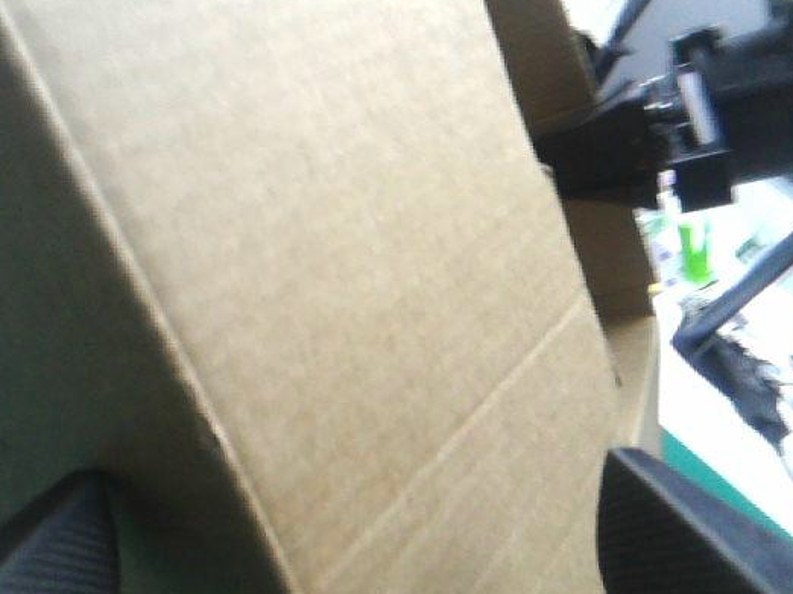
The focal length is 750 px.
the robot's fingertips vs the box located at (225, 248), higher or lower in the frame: lower
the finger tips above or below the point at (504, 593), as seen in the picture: above
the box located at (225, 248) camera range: 11.1 cm
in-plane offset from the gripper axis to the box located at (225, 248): left: 1.9 cm, up: 4.2 cm
